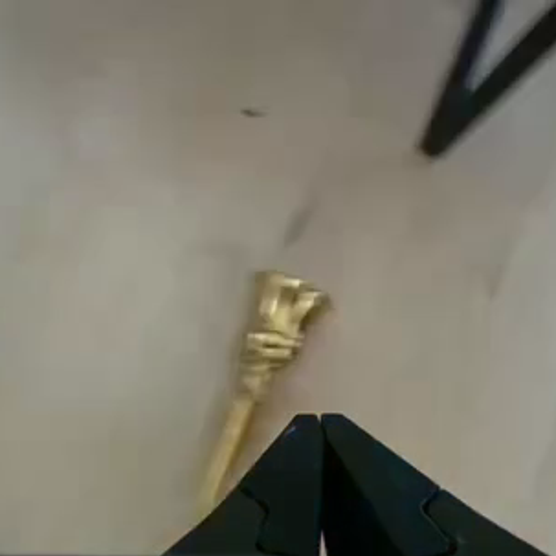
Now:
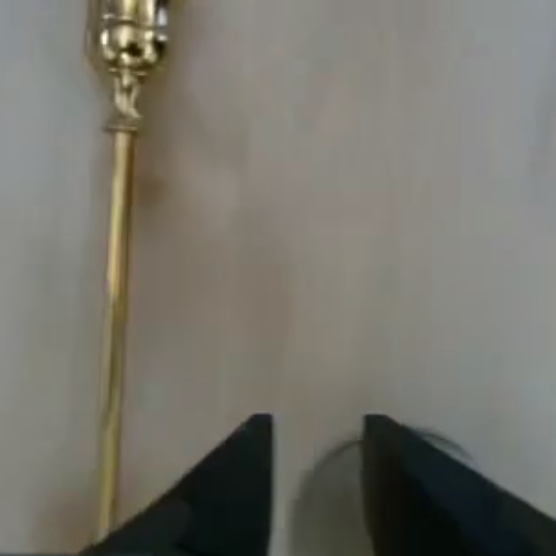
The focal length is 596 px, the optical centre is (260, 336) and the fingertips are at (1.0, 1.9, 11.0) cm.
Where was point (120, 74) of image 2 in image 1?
[258, 363]
